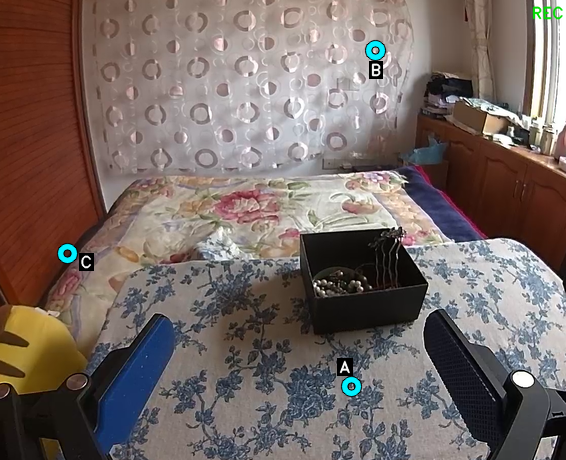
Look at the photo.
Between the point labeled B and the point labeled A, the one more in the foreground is the point labeled A.
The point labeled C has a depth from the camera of 941 millimetres.
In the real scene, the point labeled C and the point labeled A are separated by 1086 millimetres, point to point.
